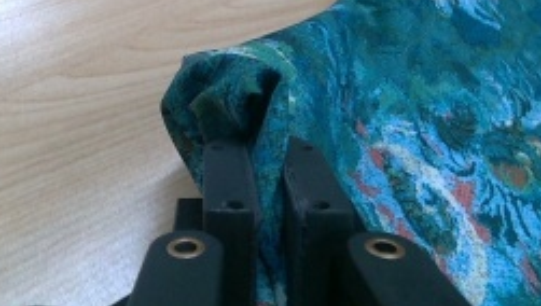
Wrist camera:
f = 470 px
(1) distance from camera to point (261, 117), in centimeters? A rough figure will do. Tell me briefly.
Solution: Point (261, 117) lies at roughly 11 cm from the camera.
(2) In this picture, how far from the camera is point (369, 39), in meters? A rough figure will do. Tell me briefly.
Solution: From the viewpoint of this photo, point (369, 39) is 0.19 m away.
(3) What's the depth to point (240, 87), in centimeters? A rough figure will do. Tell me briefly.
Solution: The estimated depth of point (240, 87) from the camera is 11 cm.
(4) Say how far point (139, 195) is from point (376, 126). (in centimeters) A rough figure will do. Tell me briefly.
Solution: The actual distance between point (139, 195) and point (376, 126) is close to 9 cm.
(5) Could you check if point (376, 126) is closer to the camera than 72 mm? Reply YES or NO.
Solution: NO.
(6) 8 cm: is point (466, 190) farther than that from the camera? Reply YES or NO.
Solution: YES.
